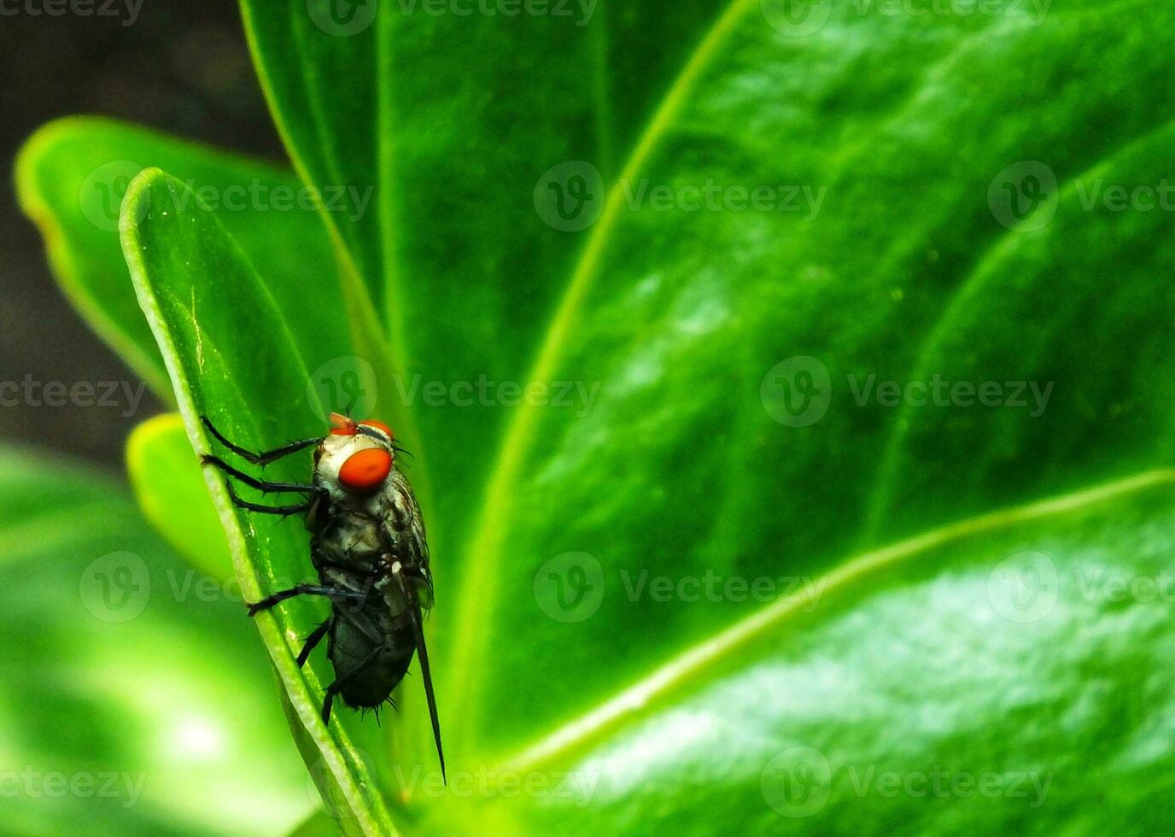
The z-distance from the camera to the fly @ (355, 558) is 0.057 m.
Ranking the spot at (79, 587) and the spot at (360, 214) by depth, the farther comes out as the spot at (79, 587).
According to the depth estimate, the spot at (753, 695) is 0.055 m from the camera.
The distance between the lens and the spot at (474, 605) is 0.056 m.
